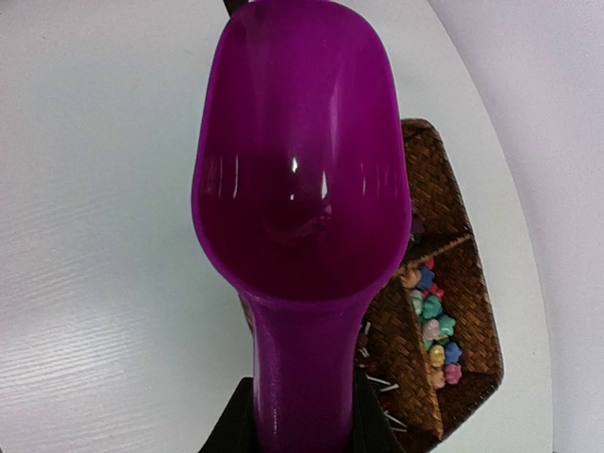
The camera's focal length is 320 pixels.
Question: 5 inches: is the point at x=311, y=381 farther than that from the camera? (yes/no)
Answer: no

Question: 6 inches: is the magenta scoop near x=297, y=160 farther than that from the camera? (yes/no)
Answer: no

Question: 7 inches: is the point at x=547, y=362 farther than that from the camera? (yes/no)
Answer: yes

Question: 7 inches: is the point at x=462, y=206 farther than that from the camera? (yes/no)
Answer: yes

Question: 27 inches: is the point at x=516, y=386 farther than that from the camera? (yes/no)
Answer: no

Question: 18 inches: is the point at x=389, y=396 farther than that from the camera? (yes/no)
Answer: no

